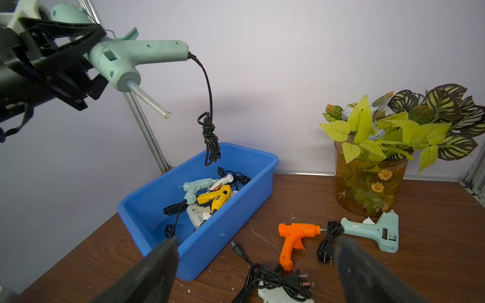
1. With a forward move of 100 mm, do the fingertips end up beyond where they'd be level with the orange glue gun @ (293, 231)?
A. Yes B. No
B. No
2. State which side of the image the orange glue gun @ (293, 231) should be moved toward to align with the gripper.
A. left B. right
A. left
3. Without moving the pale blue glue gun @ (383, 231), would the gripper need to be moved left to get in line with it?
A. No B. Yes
A. No
